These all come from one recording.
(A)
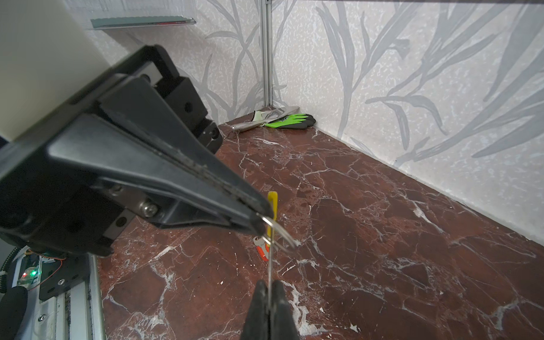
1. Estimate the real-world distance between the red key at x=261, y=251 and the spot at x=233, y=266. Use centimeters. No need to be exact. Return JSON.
{"result_cm": 6}
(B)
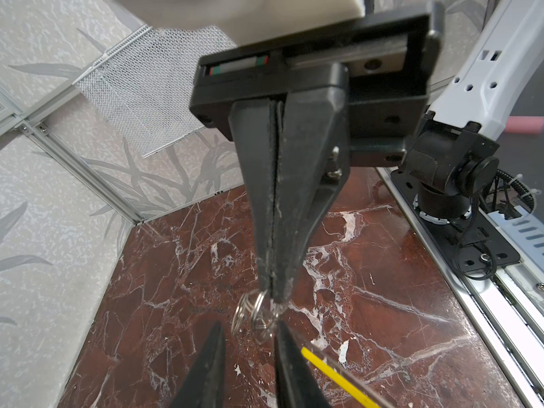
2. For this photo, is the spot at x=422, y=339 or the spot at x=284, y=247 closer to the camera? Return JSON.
{"result": "spot at x=284, y=247"}
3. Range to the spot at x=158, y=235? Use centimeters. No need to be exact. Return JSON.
{"result_cm": 63}
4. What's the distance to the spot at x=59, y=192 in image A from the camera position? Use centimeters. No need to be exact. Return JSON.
{"result_cm": 8}
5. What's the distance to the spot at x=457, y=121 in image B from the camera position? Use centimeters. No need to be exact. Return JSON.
{"result_cm": 28}
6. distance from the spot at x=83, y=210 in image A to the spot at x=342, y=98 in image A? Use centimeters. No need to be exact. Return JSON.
{"result_cm": 70}
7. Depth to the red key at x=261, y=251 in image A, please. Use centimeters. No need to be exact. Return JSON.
{"result_cm": 40}
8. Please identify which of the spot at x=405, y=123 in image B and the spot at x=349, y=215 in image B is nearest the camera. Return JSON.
{"result": "spot at x=405, y=123 in image B"}
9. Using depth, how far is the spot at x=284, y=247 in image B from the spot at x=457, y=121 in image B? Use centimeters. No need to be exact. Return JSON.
{"result_cm": 29}
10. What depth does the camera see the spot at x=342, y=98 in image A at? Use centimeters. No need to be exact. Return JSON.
{"result_cm": 67}
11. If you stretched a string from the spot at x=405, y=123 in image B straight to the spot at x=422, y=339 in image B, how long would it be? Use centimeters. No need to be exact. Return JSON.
{"result_cm": 30}
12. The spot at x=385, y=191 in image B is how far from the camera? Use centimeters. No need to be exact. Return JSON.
{"result_cm": 45}
